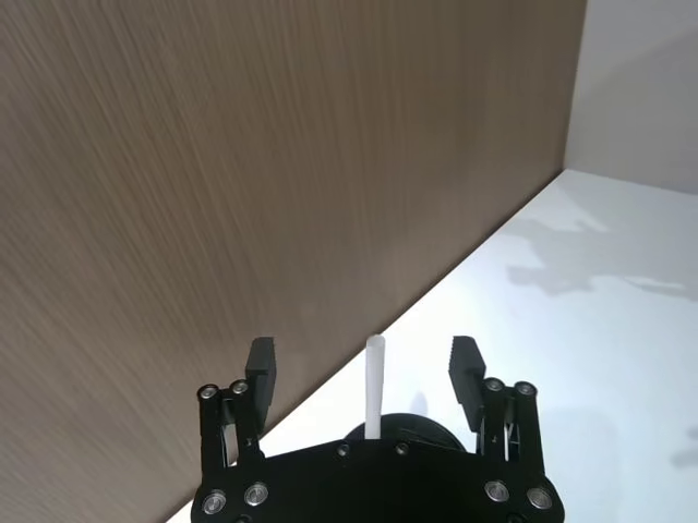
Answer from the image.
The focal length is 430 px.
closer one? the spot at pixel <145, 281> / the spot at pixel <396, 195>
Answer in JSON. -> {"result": "spot at pixel <145, 281>"}
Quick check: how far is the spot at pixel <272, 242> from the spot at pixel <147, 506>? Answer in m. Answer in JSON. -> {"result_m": 0.232}
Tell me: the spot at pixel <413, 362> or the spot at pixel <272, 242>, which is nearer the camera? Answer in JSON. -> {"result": "spot at pixel <272, 242>"}
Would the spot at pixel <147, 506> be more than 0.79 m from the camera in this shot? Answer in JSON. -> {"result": false}
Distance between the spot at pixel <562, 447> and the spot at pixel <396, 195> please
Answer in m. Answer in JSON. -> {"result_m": 0.263}
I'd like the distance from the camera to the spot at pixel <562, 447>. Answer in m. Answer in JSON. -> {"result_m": 0.351}
